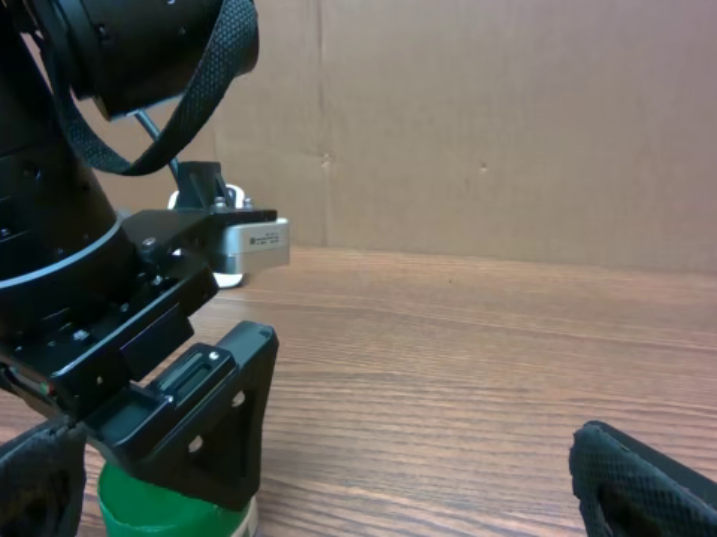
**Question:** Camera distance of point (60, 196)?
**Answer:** Roughly 14.9 cm.

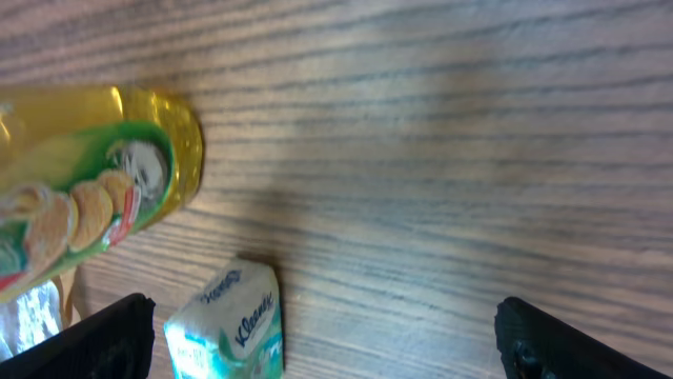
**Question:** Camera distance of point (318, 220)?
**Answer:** Roughly 15.1 cm.

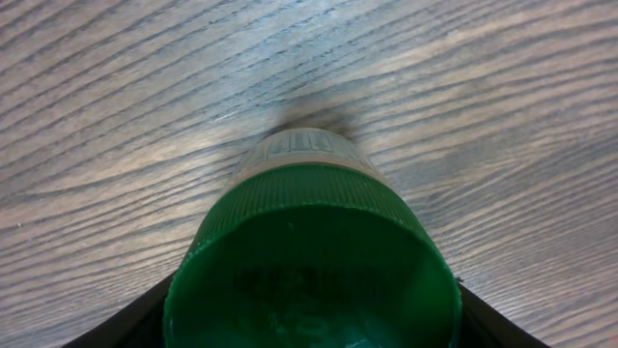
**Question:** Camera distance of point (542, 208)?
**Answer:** Roughly 16.6 cm.

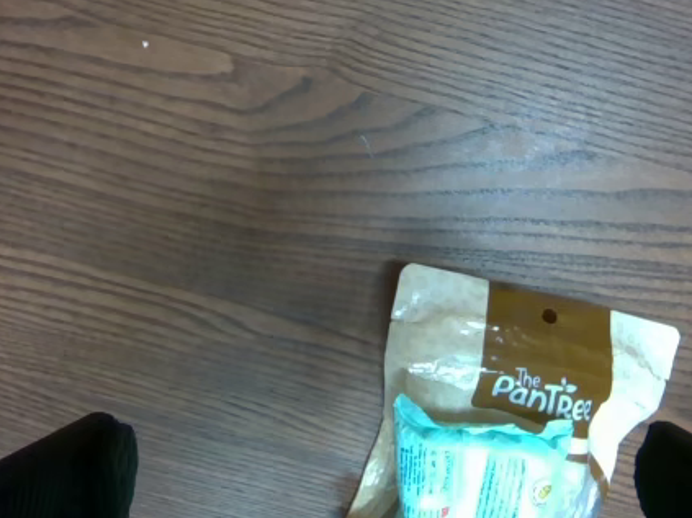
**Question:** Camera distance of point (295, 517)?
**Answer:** Roughly 30.0 cm.

